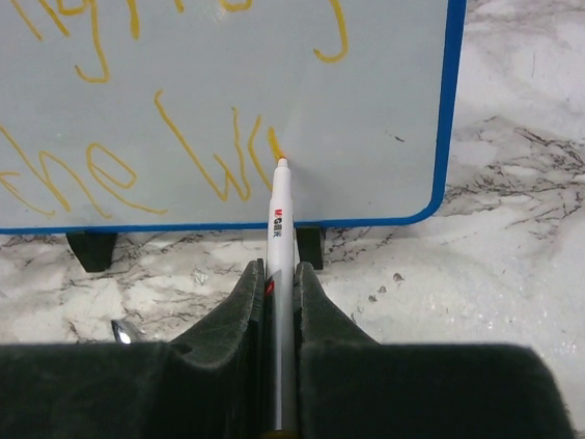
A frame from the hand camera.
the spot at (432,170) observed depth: 7.3 inches.
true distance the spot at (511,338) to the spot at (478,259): 1.7 inches.
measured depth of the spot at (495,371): 1.3 inches.
